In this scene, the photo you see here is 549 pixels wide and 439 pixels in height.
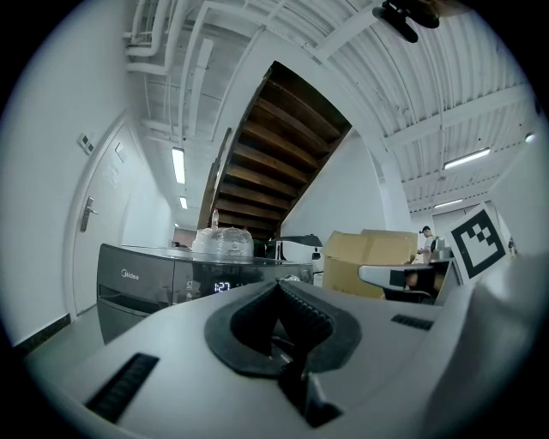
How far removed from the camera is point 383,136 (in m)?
1.32

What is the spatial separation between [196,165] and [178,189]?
1.48 metres

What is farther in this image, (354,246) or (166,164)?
(166,164)

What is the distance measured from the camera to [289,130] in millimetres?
1349

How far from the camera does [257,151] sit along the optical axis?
57.93 inches

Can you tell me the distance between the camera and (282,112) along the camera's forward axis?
1.20 meters

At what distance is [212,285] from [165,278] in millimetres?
100

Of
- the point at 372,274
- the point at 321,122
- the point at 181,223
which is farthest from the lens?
the point at 181,223

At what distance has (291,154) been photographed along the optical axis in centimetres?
155.0

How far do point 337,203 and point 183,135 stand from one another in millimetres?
2340

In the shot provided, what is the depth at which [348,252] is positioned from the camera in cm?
75.5

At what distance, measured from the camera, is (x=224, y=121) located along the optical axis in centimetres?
132.8

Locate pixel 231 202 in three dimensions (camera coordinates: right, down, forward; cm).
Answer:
(-67.2, -23.1, 189.0)

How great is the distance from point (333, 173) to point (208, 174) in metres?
2.58

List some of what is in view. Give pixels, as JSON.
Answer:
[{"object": "machine", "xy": [141, 287]}]

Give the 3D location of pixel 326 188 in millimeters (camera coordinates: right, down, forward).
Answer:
(730, -431, 1771)

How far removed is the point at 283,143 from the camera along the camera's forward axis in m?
1.44

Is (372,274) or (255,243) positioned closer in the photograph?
(372,274)
